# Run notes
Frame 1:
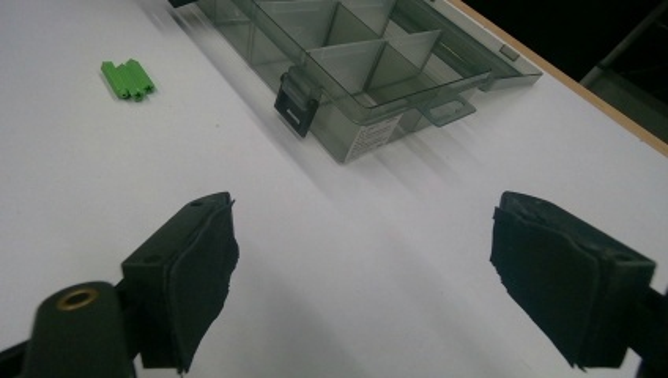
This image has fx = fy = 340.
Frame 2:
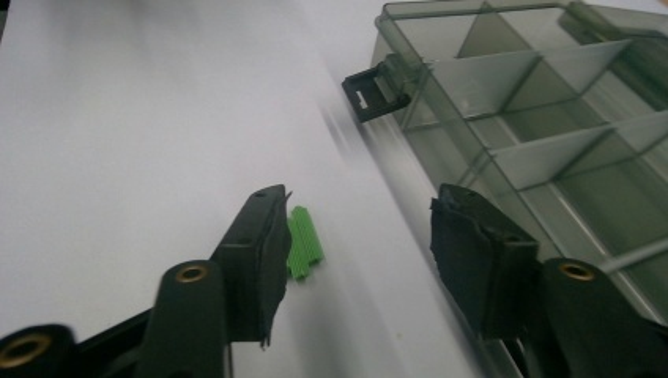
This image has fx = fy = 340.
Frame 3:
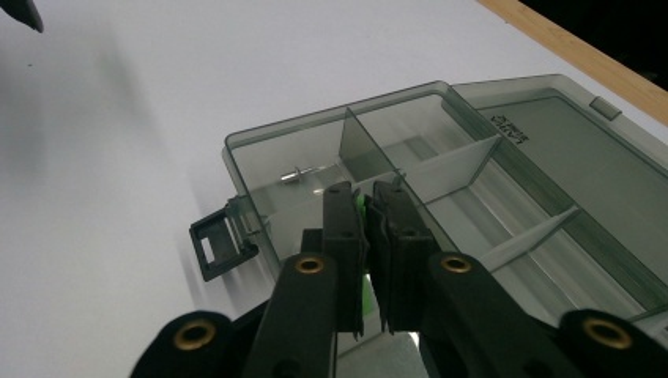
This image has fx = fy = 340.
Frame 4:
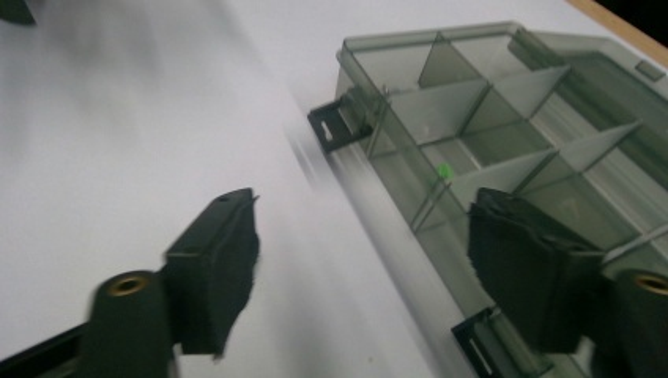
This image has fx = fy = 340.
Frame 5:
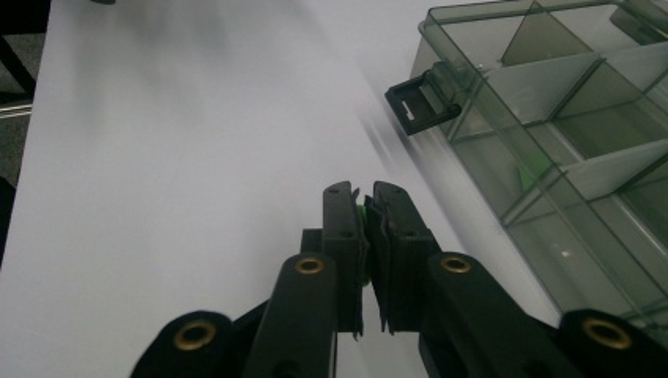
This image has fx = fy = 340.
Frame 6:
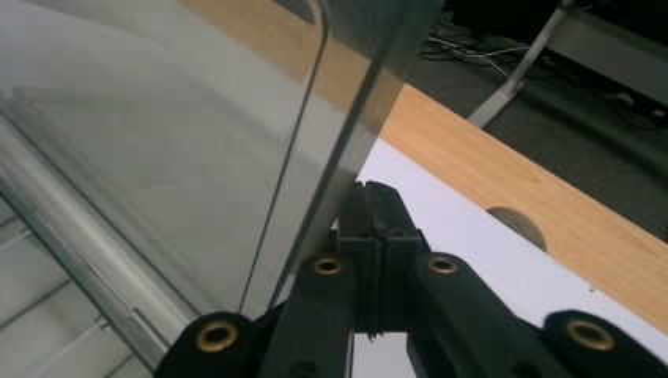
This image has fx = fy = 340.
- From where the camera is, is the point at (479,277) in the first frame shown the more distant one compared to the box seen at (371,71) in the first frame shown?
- no
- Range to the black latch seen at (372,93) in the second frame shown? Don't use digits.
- one hundred sixty-five millimetres
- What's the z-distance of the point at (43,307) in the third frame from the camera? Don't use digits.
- one hundred forty-three millimetres
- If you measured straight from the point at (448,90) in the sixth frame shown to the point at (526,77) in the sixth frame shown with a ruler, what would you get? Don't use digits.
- four hundred fifty-three millimetres
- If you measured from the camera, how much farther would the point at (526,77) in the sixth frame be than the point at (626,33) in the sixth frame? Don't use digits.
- four hundred forty-eight millimetres
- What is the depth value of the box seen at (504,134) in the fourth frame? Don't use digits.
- one hundred seventy-seven millimetres
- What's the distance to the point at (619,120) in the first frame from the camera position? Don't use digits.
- three hundred ninety-six millimetres
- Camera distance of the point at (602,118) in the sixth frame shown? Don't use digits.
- one thousand four hundred seventy-one millimetres
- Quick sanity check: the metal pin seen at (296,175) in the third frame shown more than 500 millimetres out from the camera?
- no
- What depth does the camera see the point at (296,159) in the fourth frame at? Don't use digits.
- one hundred eighty-four millimetres
